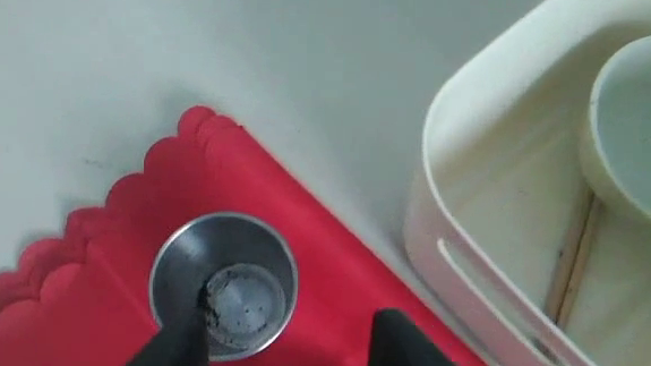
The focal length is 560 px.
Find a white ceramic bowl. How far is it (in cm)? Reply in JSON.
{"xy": [617, 132], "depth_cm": 37.0}
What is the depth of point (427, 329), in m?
0.339
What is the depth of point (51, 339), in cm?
35.8
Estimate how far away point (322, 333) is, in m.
0.345
